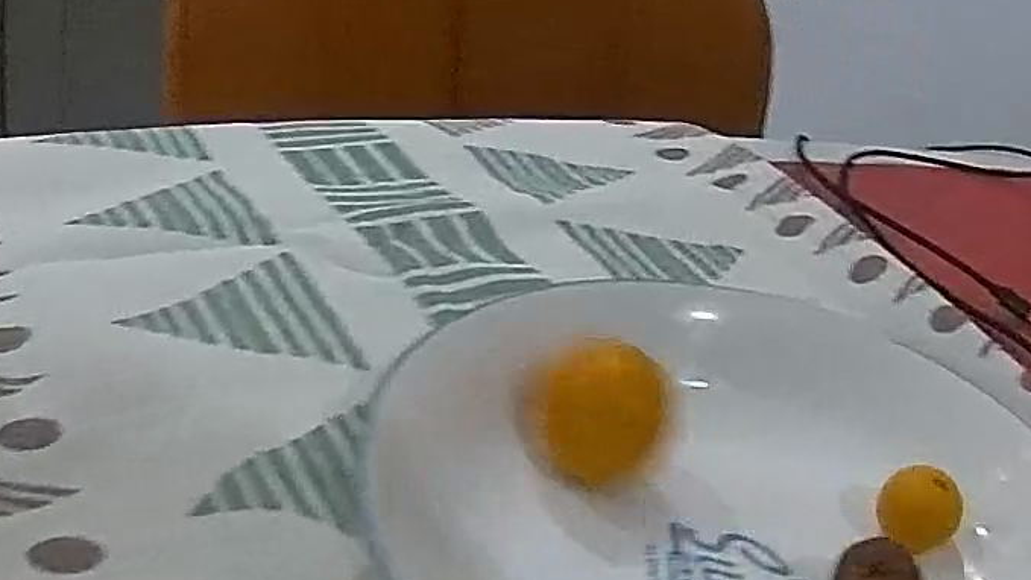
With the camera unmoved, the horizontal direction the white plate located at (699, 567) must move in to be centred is left.
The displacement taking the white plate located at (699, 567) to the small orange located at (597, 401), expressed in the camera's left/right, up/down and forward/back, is 2.7 centimetres to the left, 4.4 centimetres up and 0.4 centimetres forward.
